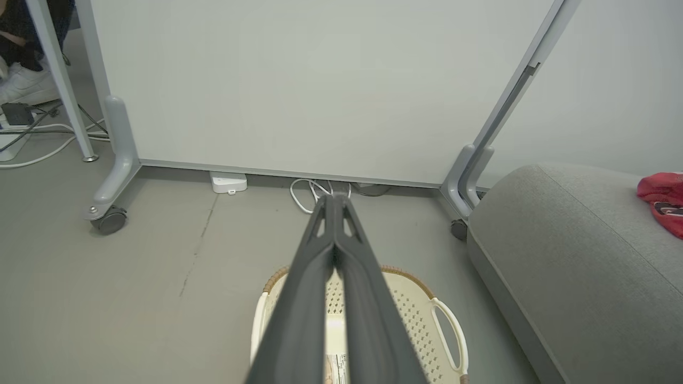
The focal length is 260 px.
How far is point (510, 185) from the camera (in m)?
0.578
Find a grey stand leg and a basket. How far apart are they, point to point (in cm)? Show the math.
Grey stand leg: pixel (103, 214), depth ≈ 53.9 cm
Basket: pixel (416, 300), depth ≈ 46.3 cm
Gap across the image ≈ 65.9 cm
Depth gap = 53.9 − 46.3 = 7.6 cm
Distance = √(gap across the image² + depth gap²) = √(65.9² + 7.6²) = 66.3 cm
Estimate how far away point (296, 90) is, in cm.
61.8
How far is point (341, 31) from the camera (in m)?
0.553
